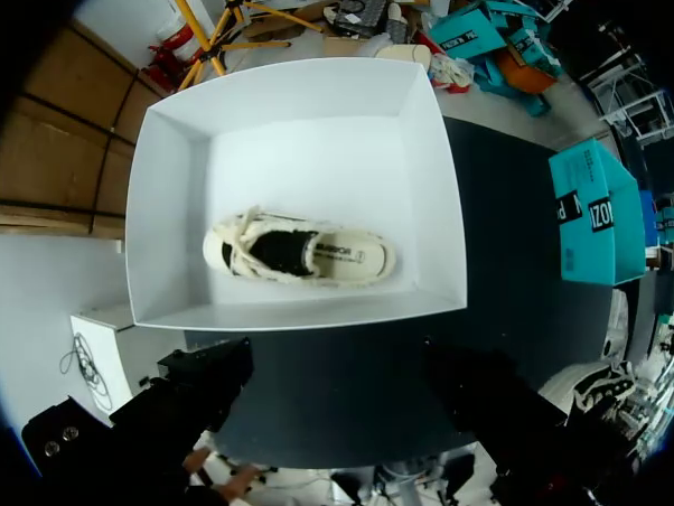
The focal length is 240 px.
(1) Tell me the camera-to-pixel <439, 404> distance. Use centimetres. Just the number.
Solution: 34.1
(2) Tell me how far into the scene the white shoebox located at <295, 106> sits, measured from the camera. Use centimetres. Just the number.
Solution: 30.6
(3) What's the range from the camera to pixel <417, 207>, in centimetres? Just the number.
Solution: 32.4
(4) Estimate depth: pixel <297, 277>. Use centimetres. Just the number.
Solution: 25.0
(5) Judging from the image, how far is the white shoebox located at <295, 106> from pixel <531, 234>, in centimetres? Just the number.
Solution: 48.5
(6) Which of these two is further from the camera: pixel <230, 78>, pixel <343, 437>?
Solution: pixel <343, 437>
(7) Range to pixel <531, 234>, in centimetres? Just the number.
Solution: 35.1
